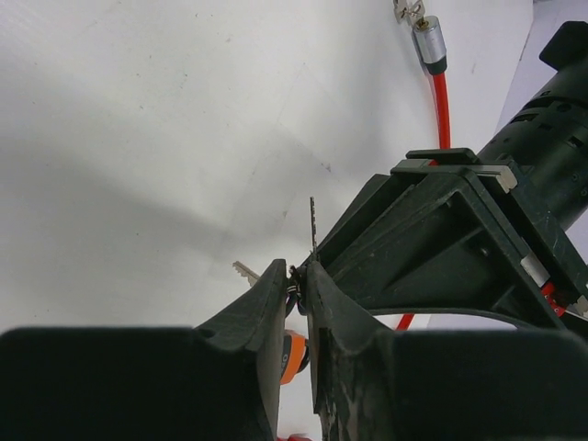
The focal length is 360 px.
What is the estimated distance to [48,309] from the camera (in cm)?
16.6

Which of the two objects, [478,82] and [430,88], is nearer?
[430,88]

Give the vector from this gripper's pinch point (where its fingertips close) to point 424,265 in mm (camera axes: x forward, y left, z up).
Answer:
(4, -55, 1)

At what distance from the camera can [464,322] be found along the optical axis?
59.6 centimetres

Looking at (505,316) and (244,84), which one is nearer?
(505,316)

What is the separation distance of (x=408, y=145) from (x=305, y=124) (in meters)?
0.185

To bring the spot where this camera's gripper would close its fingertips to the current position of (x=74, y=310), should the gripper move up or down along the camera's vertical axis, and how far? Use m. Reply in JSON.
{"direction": "down", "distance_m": 0.024}

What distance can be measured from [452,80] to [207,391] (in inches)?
20.61

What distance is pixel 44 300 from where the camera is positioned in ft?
0.538

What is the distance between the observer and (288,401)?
0.339 metres

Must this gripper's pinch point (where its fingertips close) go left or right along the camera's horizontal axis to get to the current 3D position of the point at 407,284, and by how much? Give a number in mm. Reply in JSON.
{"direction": "right", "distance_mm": 48}

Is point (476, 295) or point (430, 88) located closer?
point (476, 295)

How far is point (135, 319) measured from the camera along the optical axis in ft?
0.659

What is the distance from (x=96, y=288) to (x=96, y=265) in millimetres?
13

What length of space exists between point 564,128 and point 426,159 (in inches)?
2.45

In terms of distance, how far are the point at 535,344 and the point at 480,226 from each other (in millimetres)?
121

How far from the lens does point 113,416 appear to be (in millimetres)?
30

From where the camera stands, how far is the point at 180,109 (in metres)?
0.194

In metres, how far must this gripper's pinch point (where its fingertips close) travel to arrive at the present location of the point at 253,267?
0.119

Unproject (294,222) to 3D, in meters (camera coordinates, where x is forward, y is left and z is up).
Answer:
(0.288, 0.002, 0.002)

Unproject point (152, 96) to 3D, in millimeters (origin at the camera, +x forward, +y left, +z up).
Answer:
(181, 73, 65)

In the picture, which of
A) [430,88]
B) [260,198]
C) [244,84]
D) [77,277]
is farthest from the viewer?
[430,88]

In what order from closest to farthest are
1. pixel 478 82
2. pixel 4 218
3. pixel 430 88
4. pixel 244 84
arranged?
pixel 4 218 → pixel 244 84 → pixel 430 88 → pixel 478 82

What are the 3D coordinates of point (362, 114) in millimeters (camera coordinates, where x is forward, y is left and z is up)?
(326, -59, 100)

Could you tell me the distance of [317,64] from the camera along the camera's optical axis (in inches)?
10.52

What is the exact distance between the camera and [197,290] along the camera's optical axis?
0.753ft

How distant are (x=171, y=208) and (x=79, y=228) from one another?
48 mm
